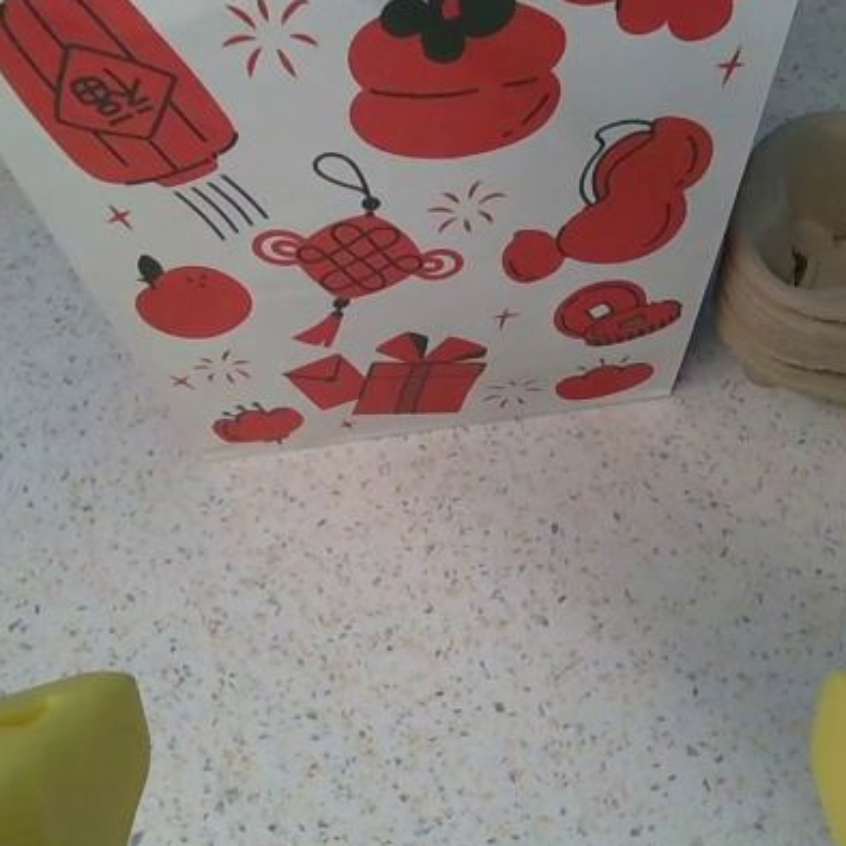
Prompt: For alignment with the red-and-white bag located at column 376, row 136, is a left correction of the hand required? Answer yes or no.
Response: Yes.

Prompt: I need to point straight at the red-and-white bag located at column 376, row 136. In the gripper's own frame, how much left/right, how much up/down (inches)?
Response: 1.0 in left, 1.4 in up.

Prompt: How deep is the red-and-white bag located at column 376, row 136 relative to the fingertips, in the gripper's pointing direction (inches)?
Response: 6.4 in.

